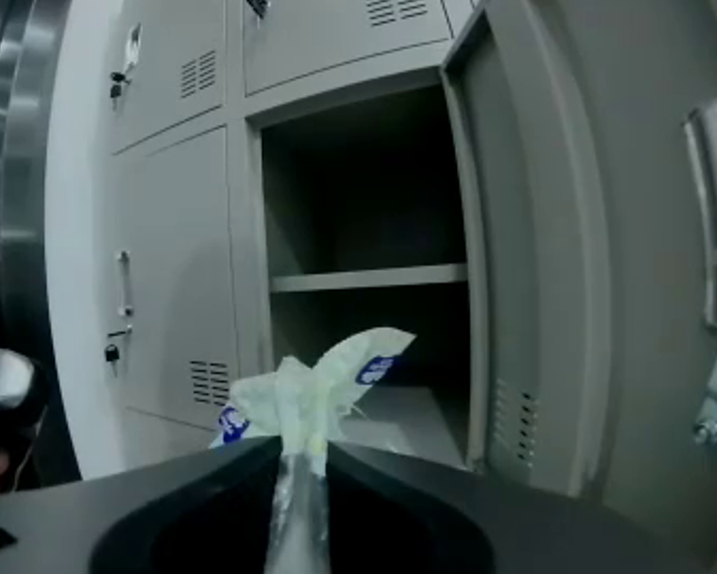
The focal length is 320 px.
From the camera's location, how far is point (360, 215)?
0.717 metres

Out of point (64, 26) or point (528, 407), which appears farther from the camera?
point (64, 26)

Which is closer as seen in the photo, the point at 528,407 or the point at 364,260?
the point at 528,407

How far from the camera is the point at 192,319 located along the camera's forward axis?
0.404 m

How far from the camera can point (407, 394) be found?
1.804 feet

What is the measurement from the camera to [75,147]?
16.51 inches

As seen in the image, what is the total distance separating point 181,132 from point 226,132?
89 millimetres

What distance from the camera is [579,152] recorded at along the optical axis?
0.163m

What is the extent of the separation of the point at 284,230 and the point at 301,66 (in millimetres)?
253

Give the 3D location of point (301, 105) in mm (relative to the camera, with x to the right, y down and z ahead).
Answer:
(-65, -221, 353)

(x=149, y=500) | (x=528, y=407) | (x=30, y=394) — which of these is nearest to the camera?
(x=149, y=500)

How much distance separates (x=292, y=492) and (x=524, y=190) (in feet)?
0.787

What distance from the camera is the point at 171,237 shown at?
1.339ft

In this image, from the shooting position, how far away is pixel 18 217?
32.0cm

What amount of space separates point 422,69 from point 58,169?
591 mm

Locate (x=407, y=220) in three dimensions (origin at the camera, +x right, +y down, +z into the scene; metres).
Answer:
(0.107, -0.144, 0.689)

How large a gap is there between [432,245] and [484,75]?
44.4cm

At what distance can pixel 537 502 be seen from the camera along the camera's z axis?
0.192 feet

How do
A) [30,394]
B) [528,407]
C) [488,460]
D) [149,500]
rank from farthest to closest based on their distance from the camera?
1. [488,460]
2. [528,407]
3. [30,394]
4. [149,500]

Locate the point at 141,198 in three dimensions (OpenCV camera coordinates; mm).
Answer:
(-338, -141, 425)

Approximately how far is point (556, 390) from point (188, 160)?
487mm

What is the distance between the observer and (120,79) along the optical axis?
41.0cm

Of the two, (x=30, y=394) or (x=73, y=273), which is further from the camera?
(x=73, y=273)
